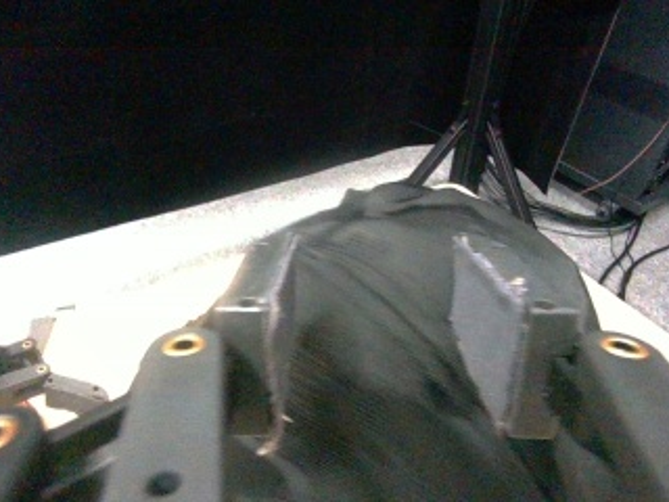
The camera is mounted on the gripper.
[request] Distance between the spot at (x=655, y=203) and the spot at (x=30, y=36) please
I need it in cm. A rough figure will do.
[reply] 175
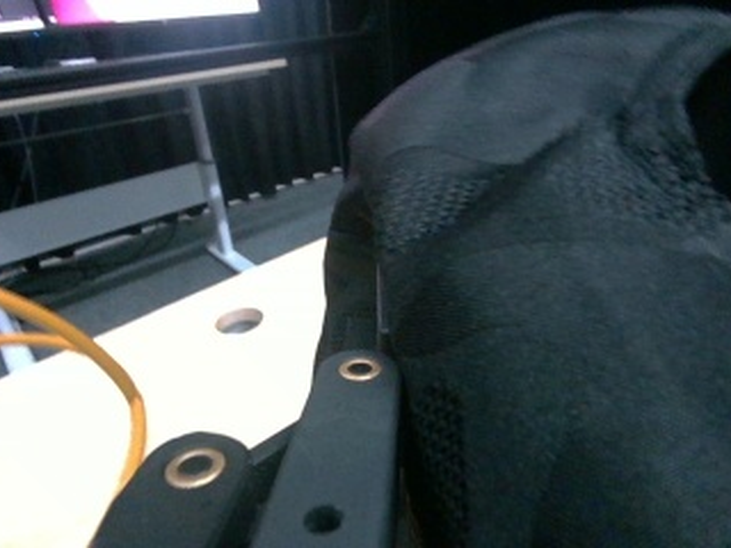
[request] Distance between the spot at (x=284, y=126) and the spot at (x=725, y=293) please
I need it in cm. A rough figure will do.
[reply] 258
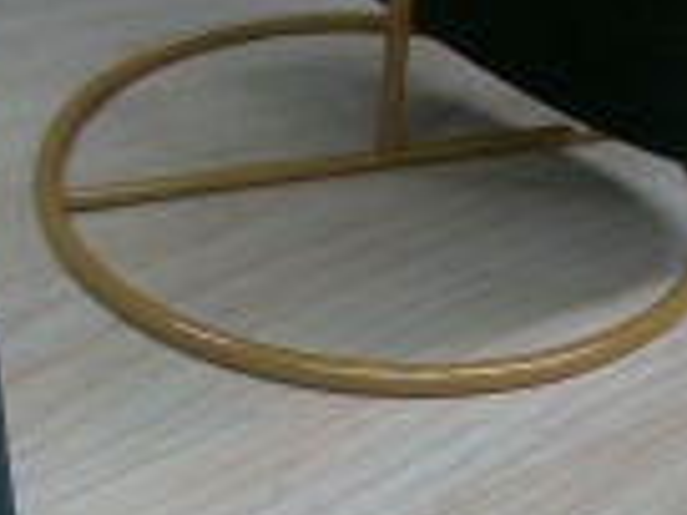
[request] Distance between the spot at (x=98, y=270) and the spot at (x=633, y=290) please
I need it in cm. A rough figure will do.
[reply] 11
